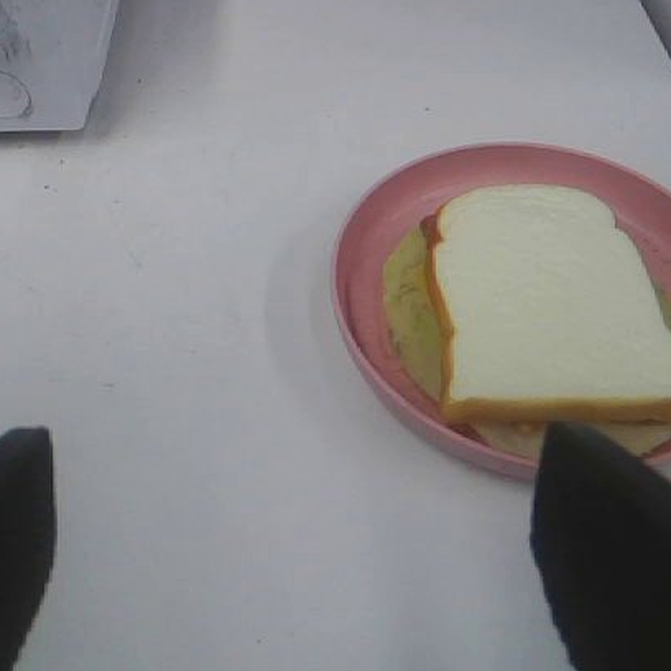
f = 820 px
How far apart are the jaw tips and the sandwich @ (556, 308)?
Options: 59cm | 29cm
29cm
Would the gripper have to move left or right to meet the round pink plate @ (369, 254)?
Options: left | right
right
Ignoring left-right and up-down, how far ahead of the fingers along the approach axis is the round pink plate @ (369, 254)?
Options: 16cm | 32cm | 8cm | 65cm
32cm
